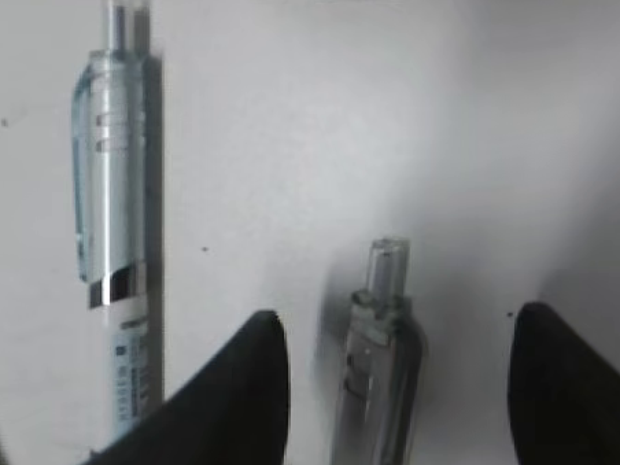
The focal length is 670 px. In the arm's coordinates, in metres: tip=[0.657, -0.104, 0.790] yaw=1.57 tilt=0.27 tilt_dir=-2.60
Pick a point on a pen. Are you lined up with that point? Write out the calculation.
Pen: at (372, 398)
Spot straight below the gripper: (401, 354)
Gap right in the image ≈ -0.005 m
Gap up in the image ≈ -0.008 m
Image right, in the arm's axes = (cos(yaw), sin(yaw)) = (cos(1.57), sin(1.57)) = (0.001, 1.000)
Image up, in the arm's axes = (-sin(yaw), cos(yaw)) = (-1.000, 0.001)
Move = gap right * image right + gap up * image up = -0.005 * (0.001, 1.000) + (-0.008) * (-1.000, 0.001) = (0.008, -0.005) m
Target = tip + move = (0.657, -0.104) + (0.008, -0.005) = (0.665, -0.109) m
Distance to move = sqrt(0.008^2 + (-0.005)^2) = 0.009 m
Lined up (within 0.02 m)? 0.009 < 0.02, so yes
